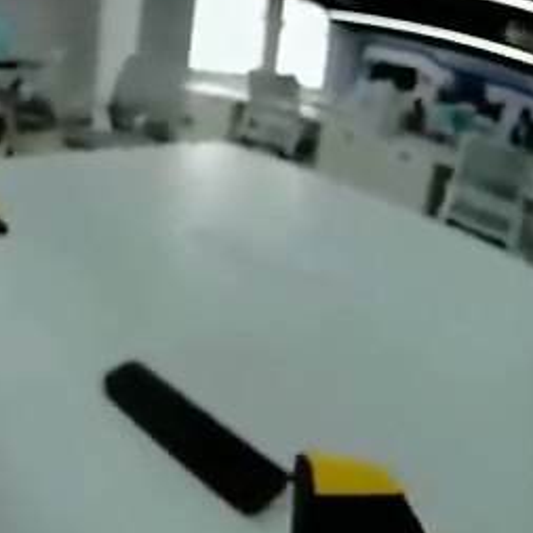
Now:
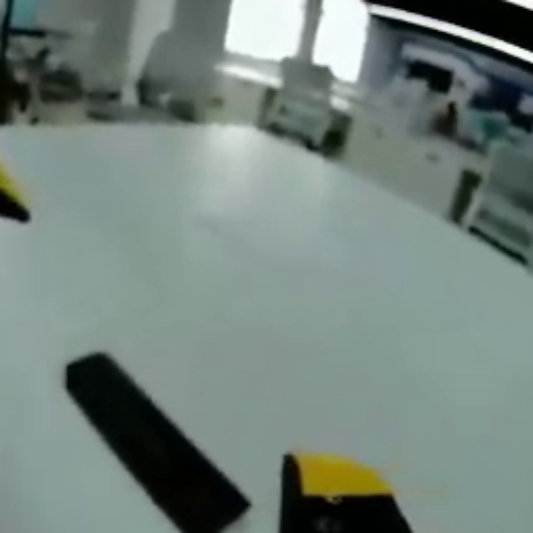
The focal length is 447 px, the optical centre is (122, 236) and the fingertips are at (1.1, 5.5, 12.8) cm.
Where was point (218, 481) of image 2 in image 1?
[259, 461]
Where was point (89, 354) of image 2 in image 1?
[124, 363]
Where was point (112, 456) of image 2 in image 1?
[156, 447]
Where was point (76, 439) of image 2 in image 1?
[121, 438]
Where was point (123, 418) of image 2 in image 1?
[158, 414]
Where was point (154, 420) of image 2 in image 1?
[190, 414]
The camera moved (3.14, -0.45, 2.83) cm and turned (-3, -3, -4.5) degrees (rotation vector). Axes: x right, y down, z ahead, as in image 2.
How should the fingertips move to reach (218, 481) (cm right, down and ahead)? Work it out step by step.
In image 1: (259, 461)
Lens distortion: too large to triangulate
Depth by eye ~ 21.8 cm
Right of the camera ~ 5.4 cm
Down from the camera ~ 13.7 cm
Offset = (right, down, depth) - fingertips = (5.4, 13.7, 21.8) - (1.1, 5.5, 12.8) = (4.3, 8.2, 9.0) cm
Would the fingertips close on that exact spot? no
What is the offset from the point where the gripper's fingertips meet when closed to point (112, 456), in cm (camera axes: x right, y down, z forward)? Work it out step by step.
In image 1: (156, 447)
Lens distortion: large, but it mostly cancels out here
Corrected for the turn = (156, 447) rotated by (3, 3, 4.5) degrees = (163, 423)
Parallax in x = 163 - 112 = 51 px
Pixels from centre = 163 - 122 = 41 px
Depth = (focal length * move right - pixels from centre * move ahead) / parallax = (447 * 3.14 - 41 * 2.83) / 51 = (1403.58 - 116.03) / 51 = 1287.55 / 51 = 25.2 cm
Right of the camera ~ -0.6 cm
Down from the camera ~ 13.6 cm
Offset = (right, down, depth) - fingertips = (-0.6, 13.6, 25.2) - (1.1, 5.5, 12.8) = (-1.7, 8.1, 12.4) cm
Would the fingertips close on that exact spot? no
